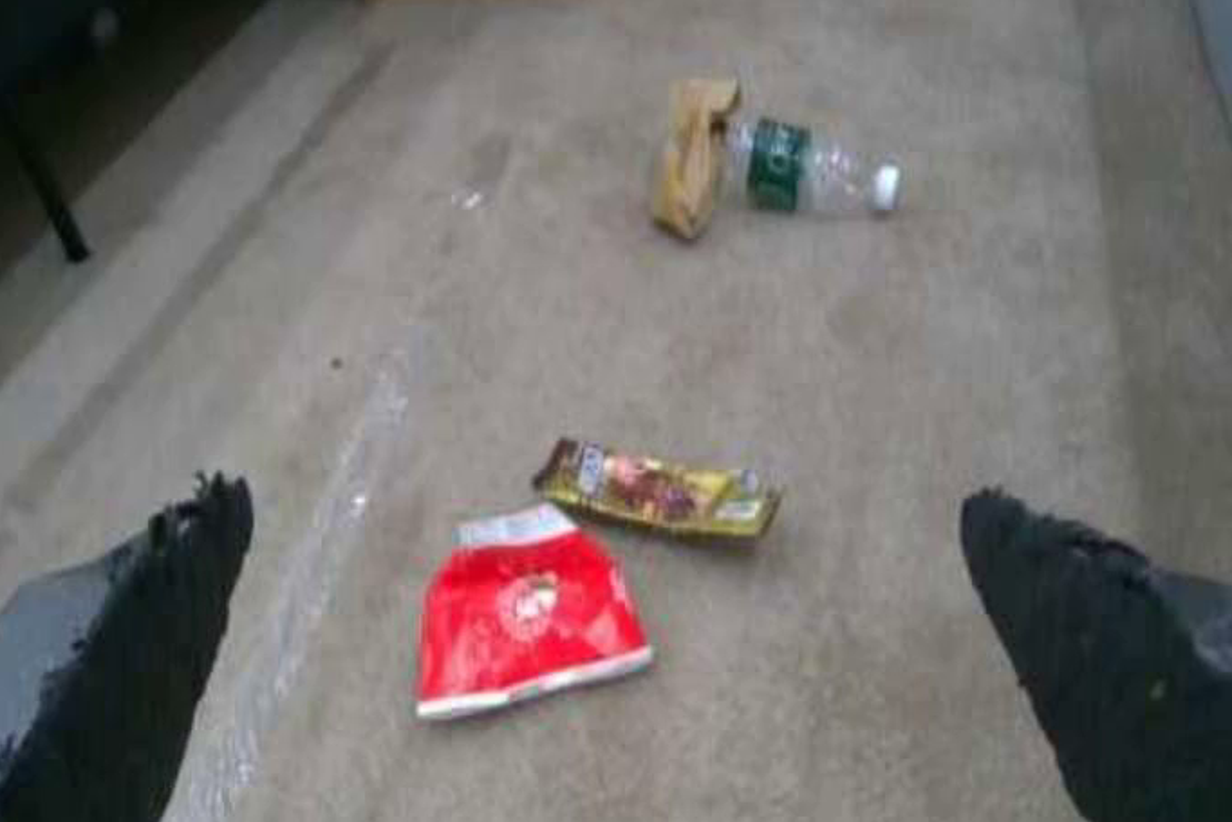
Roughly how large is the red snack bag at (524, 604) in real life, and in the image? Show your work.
Actual size ≈ 14.8 cm
Endpoints: (421, 631), (622, 579)
Size in pixels = √((622 − 421)² + (631 − 579)²) = 208 px
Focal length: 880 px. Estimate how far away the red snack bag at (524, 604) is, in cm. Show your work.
Depth = focal length × actual size ÷ size in pixels = 880 × 14.8 ÷ 208 = 62.6 cm
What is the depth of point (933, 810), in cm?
53.7
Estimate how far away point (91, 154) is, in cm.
133.7
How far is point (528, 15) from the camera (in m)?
1.361
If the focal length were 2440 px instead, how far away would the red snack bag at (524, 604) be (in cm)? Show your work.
Depth = focal length × actual size ÷ size in pixels = 2440 × 14.8 ÷ 208 = 173.6 cm
